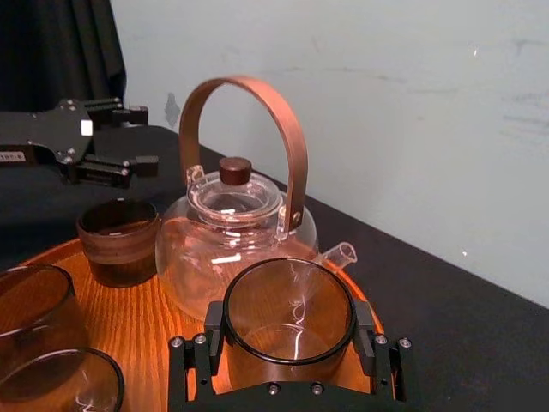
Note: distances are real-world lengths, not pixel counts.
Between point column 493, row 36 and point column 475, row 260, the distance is 22 cm.
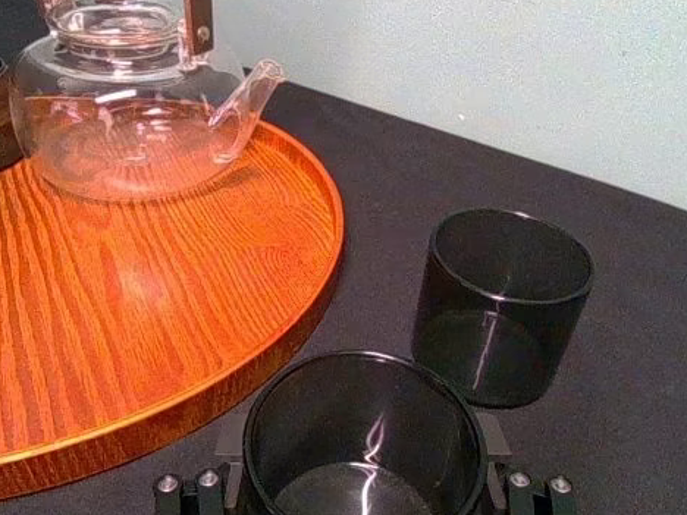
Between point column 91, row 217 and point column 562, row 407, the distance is 27 cm.
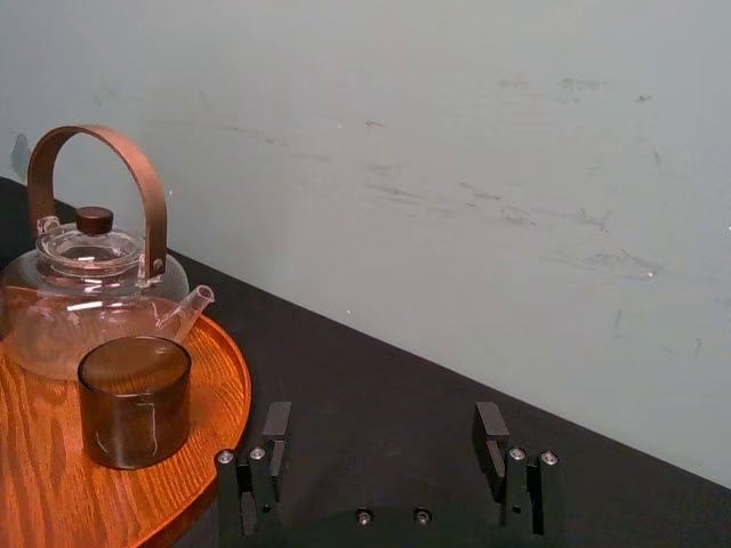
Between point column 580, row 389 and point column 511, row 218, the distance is 18 cm.
